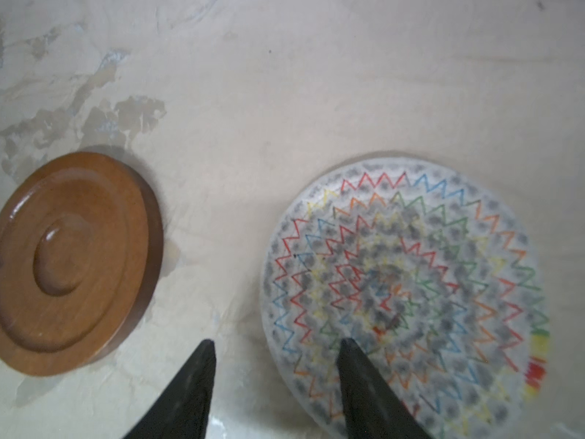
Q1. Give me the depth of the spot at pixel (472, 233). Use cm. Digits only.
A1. 9.9

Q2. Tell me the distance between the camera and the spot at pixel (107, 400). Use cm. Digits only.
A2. 11.6

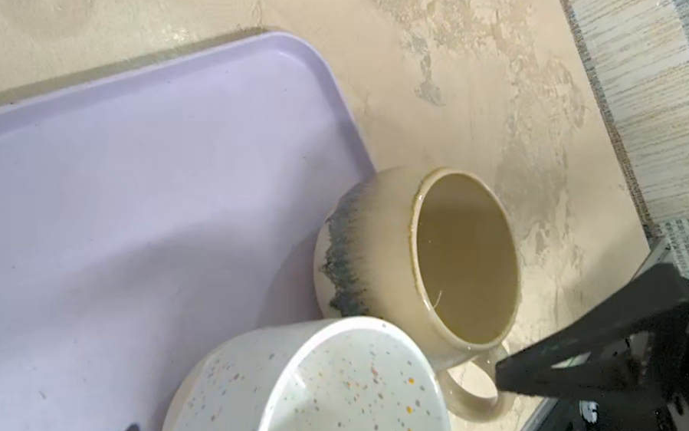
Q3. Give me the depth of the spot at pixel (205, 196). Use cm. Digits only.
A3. 26.8

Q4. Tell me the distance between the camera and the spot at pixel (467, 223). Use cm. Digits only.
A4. 28.4

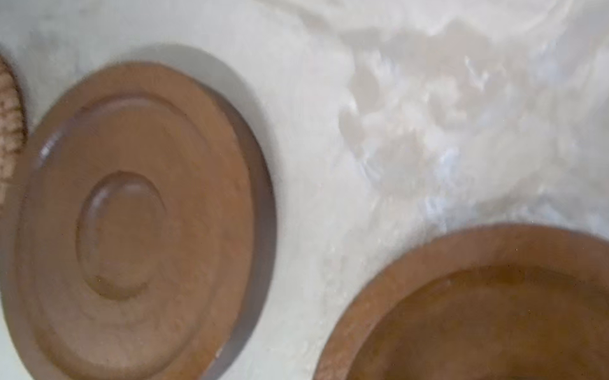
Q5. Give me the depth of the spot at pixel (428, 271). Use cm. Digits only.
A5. 10.3

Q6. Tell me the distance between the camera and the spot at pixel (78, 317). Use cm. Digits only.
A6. 16.4

